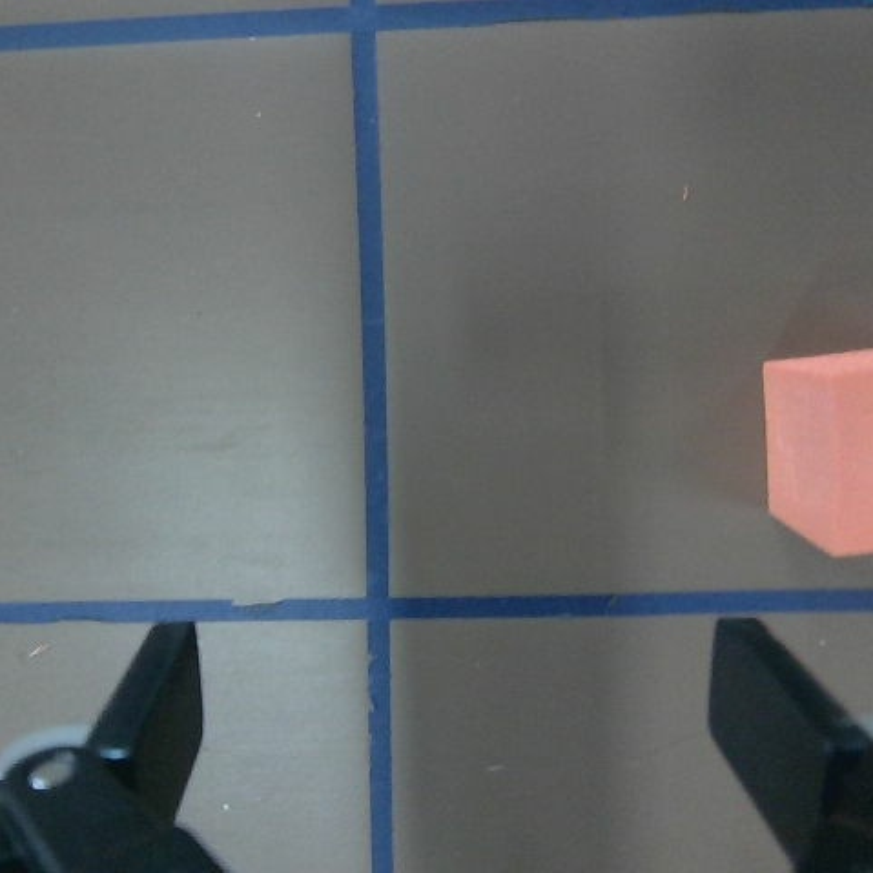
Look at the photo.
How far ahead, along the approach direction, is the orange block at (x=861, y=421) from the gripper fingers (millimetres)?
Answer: 140mm
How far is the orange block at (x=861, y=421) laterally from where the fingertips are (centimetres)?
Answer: 14.5cm to the right
